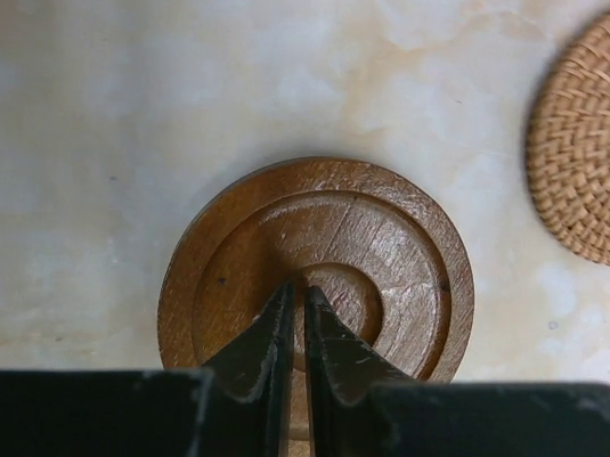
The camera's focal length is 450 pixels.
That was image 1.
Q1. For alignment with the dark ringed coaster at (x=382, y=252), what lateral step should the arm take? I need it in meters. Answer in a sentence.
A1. The sideways correction needed to align the end effector with the dark ringed coaster at (x=382, y=252) is 0.028 metres to the right.

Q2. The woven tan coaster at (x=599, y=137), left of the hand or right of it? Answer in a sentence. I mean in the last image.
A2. The side of the gripper that the woven tan coaster at (x=599, y=137) is on is the right.

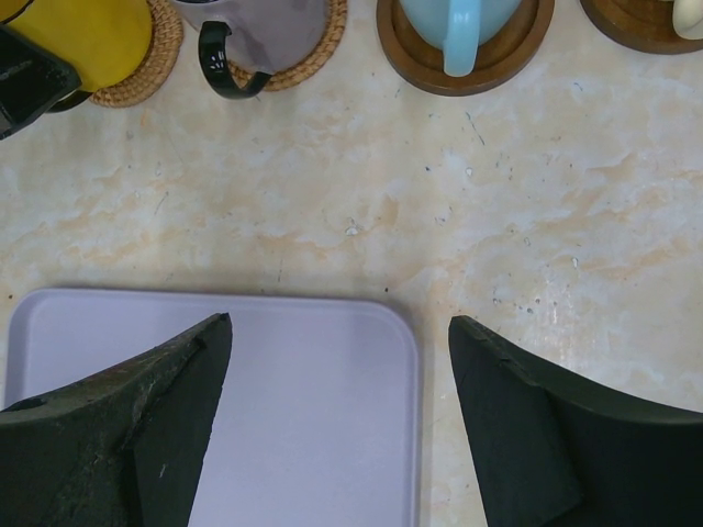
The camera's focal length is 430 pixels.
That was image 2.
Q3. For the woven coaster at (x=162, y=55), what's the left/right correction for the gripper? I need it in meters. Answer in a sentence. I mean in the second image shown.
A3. With respect to the gripper tips, the lateral displacement of the woven coaster at (x=162, y=55) is 0.135 metres to the left.

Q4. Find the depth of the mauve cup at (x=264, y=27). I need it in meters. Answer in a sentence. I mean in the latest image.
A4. The z-distance from the camera to the mauve cup at (x=264, y=27) is 0.239 metres.

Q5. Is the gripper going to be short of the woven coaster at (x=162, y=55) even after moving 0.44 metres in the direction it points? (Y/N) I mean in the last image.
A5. N

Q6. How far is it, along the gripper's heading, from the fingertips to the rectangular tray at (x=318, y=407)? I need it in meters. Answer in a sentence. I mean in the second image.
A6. Along where the gripper points, the separation between its tips and the rectangular tray at (x=318, y=407) is 0.030 metres.

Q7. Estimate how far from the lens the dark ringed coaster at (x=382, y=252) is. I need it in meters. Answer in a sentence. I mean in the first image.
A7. Looking through the camera, the dark ringed coaster at (x=382, y=252) is about 0.150 metres away.

